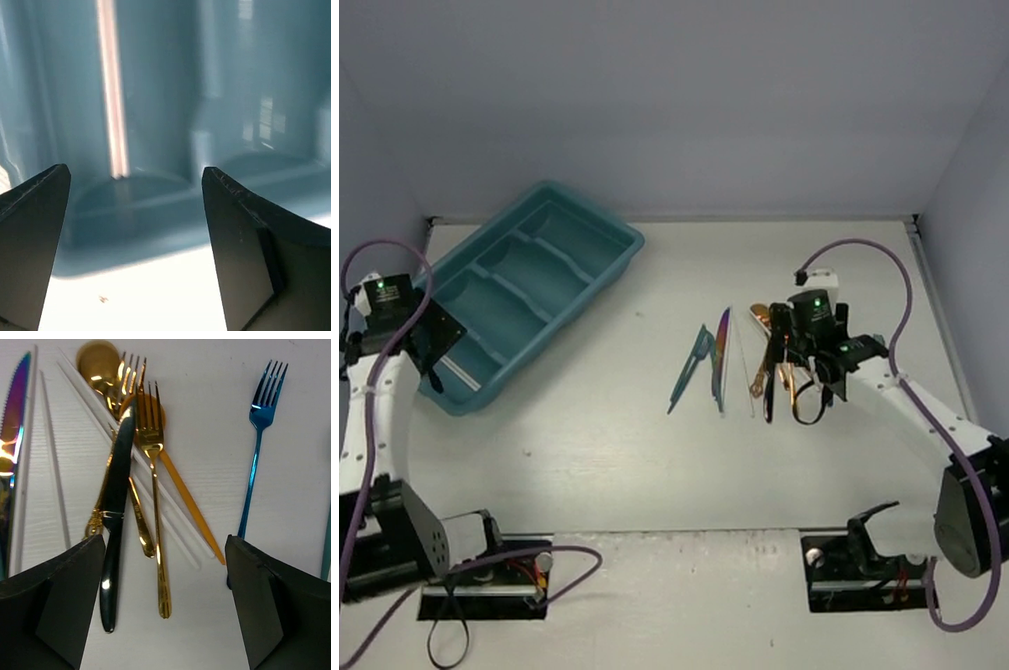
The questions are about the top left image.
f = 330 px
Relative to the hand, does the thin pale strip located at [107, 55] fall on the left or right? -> left
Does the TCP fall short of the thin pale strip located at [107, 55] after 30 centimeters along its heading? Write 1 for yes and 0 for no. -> 0
